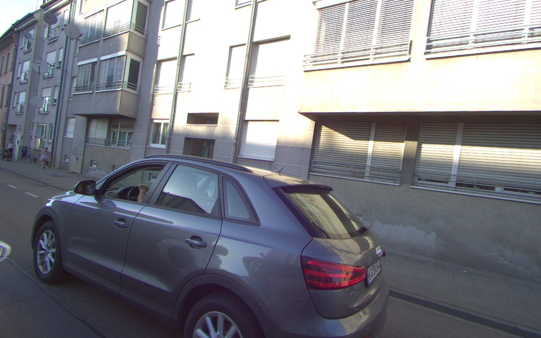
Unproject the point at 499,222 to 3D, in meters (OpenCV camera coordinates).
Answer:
(4.81, 0.93, 5.87)

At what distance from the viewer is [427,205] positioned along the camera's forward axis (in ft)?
21.7

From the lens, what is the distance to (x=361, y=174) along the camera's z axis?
7.62 metres

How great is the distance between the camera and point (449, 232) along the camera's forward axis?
20.8 feet

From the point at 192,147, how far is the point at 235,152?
304 cm

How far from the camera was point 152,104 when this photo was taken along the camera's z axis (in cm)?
1339

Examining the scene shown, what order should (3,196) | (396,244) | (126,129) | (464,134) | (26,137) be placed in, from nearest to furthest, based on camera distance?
(464,134)
(396,244)
(3,196)
(126,129)
(26,137)

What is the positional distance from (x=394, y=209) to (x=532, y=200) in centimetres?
263

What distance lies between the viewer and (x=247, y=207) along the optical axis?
316 cm

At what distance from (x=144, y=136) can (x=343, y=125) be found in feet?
32.5

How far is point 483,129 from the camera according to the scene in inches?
244

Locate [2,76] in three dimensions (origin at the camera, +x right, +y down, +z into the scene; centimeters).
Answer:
(-2937, -1050, 3033)

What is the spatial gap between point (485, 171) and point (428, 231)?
174cm

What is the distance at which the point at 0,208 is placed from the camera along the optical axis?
20.9 feet

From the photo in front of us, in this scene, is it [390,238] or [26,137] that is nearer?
[390,238]

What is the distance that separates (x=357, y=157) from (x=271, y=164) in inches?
111

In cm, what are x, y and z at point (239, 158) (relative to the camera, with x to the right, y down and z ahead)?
(-116, -63, 1004)

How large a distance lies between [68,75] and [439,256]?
928 inches

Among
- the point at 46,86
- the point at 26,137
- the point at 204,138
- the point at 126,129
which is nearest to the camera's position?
the point at 204,138

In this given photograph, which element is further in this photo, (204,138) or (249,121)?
(204,138)

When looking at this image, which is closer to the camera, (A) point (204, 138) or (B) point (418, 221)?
(B) point (418, 221)

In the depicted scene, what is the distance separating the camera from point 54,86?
804 inches

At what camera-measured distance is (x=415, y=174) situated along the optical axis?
6812 millimetres
